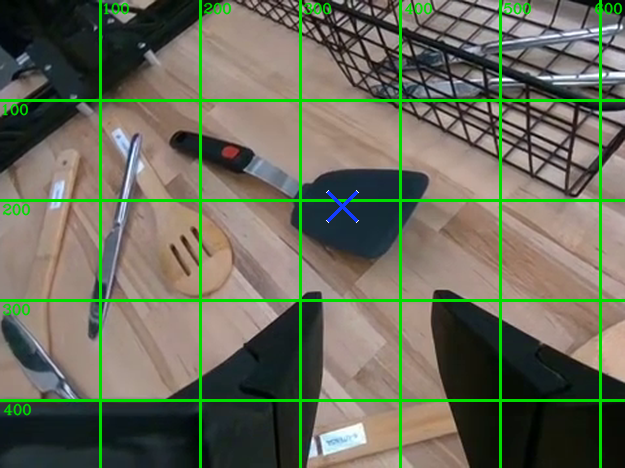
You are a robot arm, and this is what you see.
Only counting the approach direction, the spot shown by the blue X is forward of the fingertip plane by 22.7 cm.
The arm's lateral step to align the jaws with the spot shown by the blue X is 1.3 cm to the left.
